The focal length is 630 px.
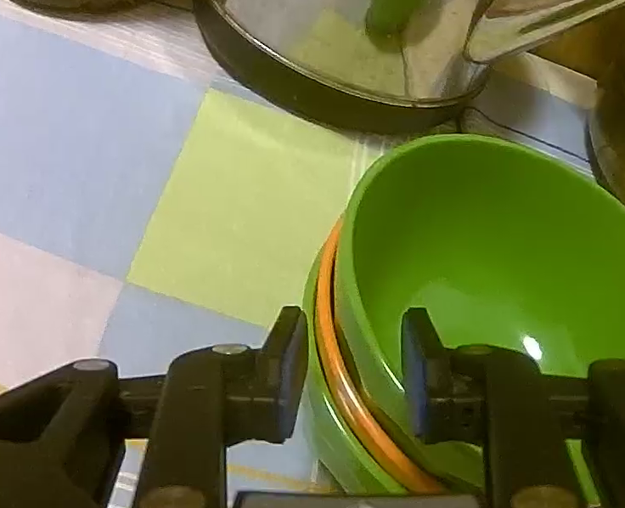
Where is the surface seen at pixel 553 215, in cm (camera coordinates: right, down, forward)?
(9.5, -1.4, 23.8)

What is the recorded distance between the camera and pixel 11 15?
35.5 cm

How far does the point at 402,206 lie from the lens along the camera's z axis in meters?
0.226

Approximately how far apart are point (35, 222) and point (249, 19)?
17.9cm

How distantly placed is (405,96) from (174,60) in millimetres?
148

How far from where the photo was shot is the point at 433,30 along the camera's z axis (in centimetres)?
34.9

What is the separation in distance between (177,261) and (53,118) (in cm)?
11.0

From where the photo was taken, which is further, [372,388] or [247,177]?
[247,177]

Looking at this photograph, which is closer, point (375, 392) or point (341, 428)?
point (375, 392)

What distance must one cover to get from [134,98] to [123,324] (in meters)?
0.147

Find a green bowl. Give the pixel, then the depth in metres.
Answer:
(504,258), 0.249 metres

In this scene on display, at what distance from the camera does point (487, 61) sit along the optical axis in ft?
1.167

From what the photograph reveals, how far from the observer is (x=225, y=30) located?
1.227 feet

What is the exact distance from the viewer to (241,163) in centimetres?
35.1

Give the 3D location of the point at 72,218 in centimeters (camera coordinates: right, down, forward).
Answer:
(-11.6, -1.5, 29.1)

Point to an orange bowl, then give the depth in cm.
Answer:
[329,309], 19.8 cm

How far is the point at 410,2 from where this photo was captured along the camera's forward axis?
0.338 metres

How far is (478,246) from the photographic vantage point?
0.813 feet

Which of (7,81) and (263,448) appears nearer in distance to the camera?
(263,448)
